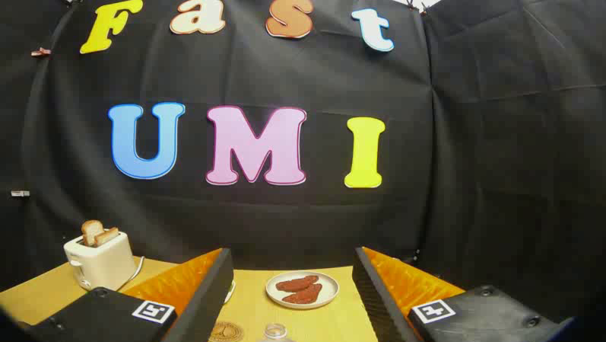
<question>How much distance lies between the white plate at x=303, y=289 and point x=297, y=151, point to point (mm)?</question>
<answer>About 506 millimetres.</answer>
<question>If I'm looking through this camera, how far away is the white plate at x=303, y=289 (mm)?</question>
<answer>About 577 millimetres.</answer>
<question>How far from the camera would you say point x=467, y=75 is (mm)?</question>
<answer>About 750 millimetres.</answer>
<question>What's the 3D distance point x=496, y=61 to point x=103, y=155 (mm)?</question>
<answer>About 1513 millimetres.</answer>
